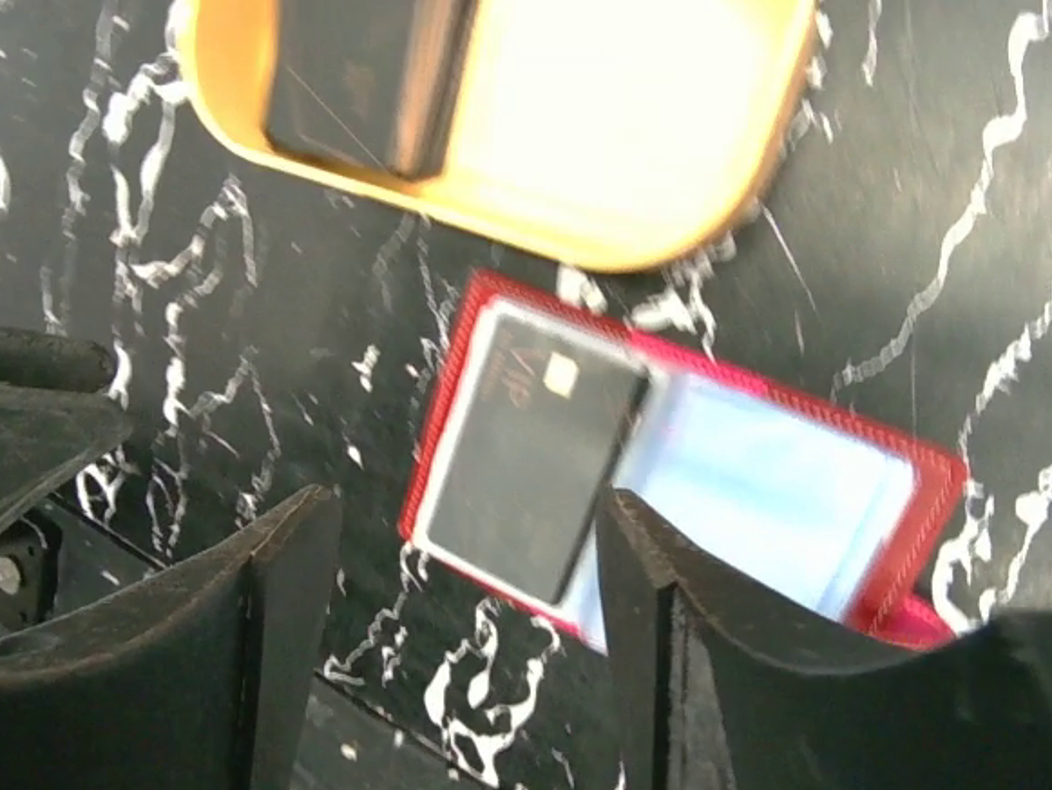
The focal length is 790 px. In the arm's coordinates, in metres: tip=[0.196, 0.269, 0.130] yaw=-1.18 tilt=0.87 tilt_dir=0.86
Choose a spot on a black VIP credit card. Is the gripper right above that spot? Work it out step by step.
Black VIP credit card: at (556, 394)
Where the gripper would land: (634, 431)
Error right in the picture ~ -0.025 m
Error up in the picture ~ 0.009 m
Picture right, in the arm's axes = (cos(yaw), sin(yaw)) = (cos(-1.18), sin(-1.18)) = (0.381, -0.925)
Picture up, in the arm's axes = (-sin(yaw), cos(yaw)) = (0.925, 0.381)
Move = error right * picture right + error up * picture up = -0.025 * (0.381, -0.925) + 0.009 * (0.925, 0.381) = (-0.001, 0.027) m
Goal = tip + move = (0.196, 0.269) + (-0.001, 0.027) = (0.195, 0.296) m
Distance to move = sqrt((-0.001)**2 + 0.027**2) = 0.027 m
Lined up (within 0.02 m)? 0.027 >= 0.02, so no
